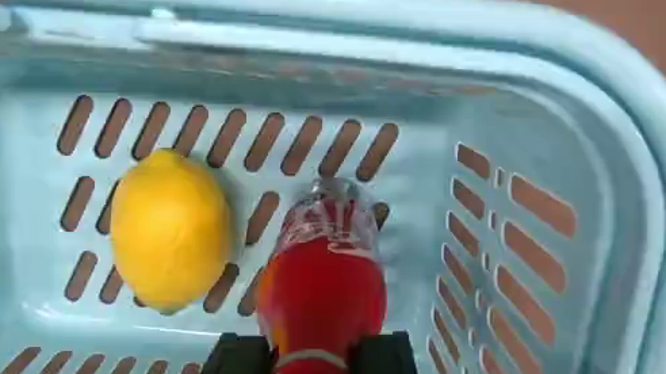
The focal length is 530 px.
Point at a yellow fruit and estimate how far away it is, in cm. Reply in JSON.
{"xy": [169, 229], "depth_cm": 25.4}
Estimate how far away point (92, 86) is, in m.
0.29
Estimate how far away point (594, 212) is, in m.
0.15
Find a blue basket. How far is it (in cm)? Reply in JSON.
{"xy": [653, 155], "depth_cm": 12.7}
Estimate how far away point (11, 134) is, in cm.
29.8
